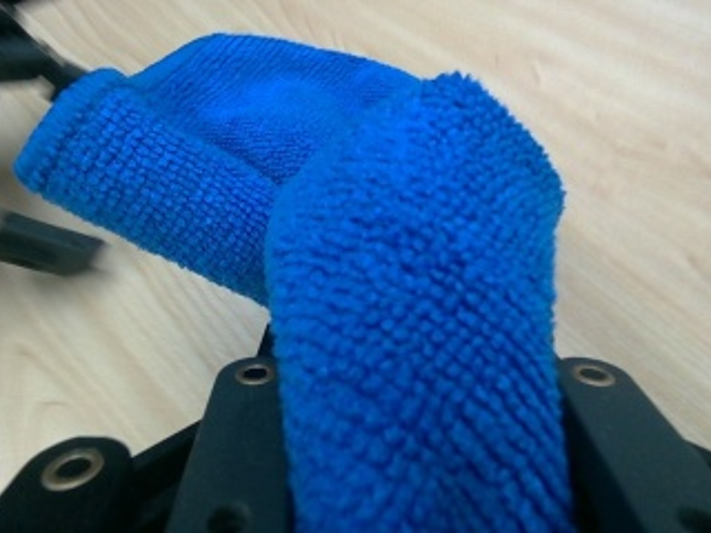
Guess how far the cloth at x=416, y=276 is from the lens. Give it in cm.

6.4 centimeters

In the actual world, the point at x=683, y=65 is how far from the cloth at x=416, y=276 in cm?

29.1 centimeters

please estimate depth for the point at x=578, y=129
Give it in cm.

24.5 centimeters

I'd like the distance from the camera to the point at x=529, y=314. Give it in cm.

7.0 centimeters

